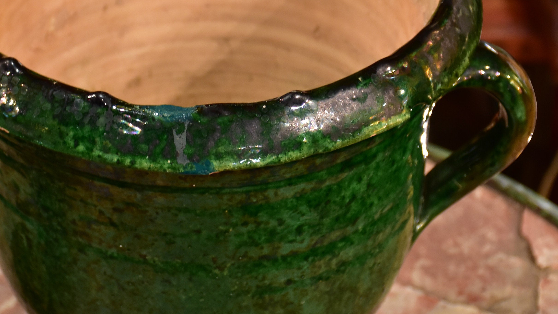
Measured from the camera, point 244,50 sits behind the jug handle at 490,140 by 10 centimetres.
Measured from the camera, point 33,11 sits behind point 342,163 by 11 centimetres.
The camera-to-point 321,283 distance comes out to 59 centimetres.
